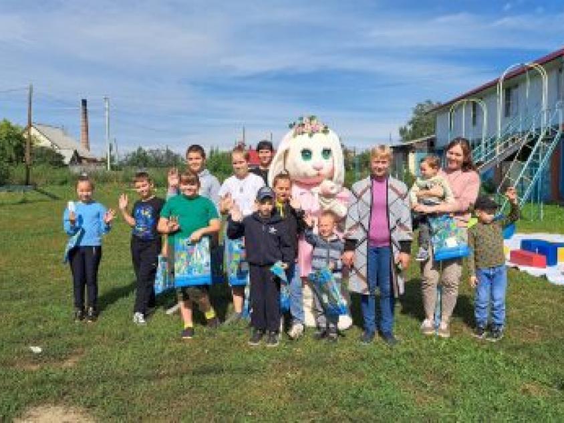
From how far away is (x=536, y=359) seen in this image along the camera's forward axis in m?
4.87

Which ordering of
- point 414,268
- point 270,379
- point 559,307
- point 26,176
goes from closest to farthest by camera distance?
point 270,379, point 559,307, point 414,268, point 26,176

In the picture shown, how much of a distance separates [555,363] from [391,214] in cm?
179

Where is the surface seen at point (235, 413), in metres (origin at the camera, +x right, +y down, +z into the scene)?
(-0.31, 1.35, 3.90)

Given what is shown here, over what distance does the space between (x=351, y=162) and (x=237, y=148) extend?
3.66 meters

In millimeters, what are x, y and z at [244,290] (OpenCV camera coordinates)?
(-390, 828, 6147)

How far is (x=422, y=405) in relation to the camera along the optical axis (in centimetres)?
403

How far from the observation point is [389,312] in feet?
17.7

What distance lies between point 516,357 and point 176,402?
9.14ft

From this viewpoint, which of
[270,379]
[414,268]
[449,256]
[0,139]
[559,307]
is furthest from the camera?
[0,139]

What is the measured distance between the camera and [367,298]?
17.7ft

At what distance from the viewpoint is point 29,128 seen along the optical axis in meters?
31.2

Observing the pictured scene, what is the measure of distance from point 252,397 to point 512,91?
77.7 feet

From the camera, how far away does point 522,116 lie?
74.8 feet

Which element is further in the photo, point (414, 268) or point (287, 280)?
point (414, 268)

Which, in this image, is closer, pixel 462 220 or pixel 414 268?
pixel 462 220

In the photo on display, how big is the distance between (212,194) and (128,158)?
53592 millimetres

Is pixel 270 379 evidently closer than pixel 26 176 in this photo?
Yes

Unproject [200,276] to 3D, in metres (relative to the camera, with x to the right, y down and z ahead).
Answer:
(-0.77, 0.62, 5.52)

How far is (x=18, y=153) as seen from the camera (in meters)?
48.5

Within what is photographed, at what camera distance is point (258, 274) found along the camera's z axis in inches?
211

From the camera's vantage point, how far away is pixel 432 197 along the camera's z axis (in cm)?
536

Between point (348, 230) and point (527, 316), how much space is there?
2377 millimetres
